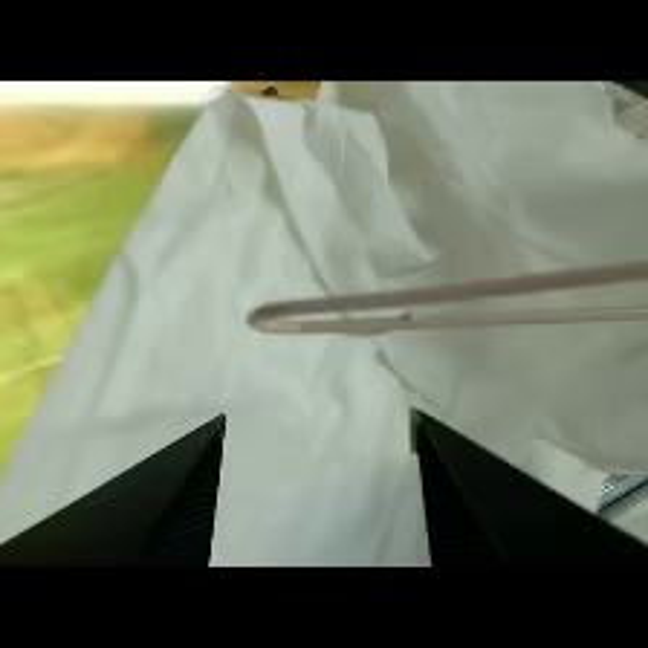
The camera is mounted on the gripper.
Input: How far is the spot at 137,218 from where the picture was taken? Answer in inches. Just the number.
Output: 12.2
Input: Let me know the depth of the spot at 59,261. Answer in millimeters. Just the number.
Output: 291
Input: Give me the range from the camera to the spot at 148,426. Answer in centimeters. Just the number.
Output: 30.9
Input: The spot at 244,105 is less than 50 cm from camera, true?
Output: yes
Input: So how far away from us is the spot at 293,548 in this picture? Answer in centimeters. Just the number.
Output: 35.0
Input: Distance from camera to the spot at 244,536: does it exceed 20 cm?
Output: yes
